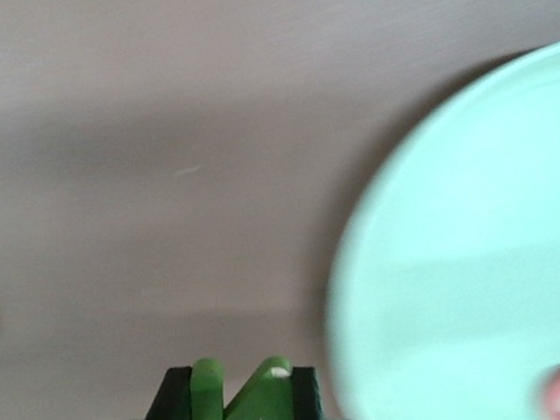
(1) Depth of the green N-shaped toy letter near x=240, y=413 from the viewer?
Solution: Estimated at 15 cm.
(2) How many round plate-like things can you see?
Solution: Just one
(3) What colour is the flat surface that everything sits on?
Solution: The surface is a brownish grey.
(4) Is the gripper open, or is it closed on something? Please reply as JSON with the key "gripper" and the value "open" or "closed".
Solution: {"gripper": "closed"}
(5) Between the point at x=185, y=122 and the point at x=175, y=402, which is nearer the lens?
Solution: The point at x=175, y=402, it seems.
